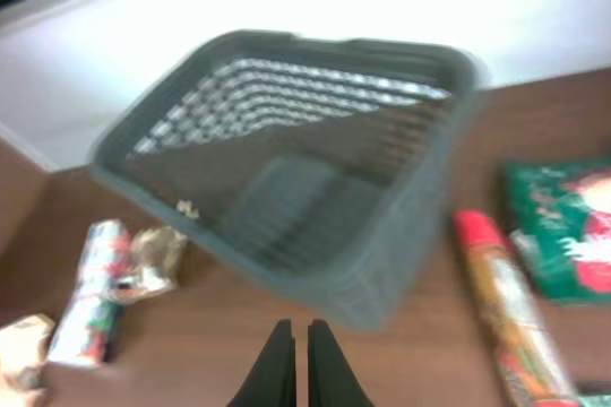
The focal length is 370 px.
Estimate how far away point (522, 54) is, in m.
0.649
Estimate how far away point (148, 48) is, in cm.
71.2
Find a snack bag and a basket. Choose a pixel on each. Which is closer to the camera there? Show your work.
Snack bag: at (590, 205), depth ≈ 43.8 cm
Basket: at (290, 133), depth ≈ 67.4 cm
Compare the depths: 43.8 < 67.4
Closer: snack bag
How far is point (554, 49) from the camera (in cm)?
63.3
